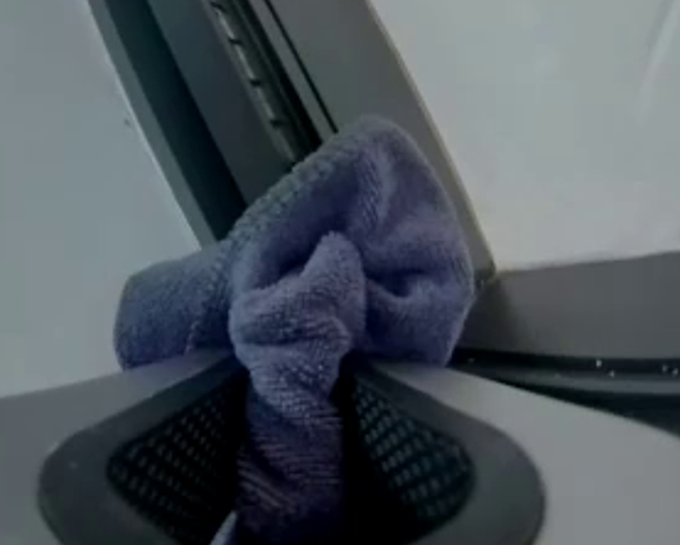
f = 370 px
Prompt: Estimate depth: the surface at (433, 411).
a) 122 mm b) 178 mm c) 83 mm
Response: c

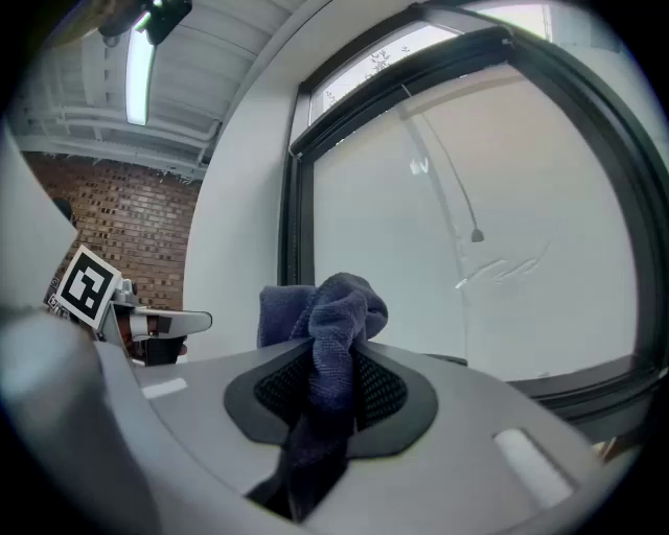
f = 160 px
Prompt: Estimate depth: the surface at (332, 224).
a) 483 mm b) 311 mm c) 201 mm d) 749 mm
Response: a

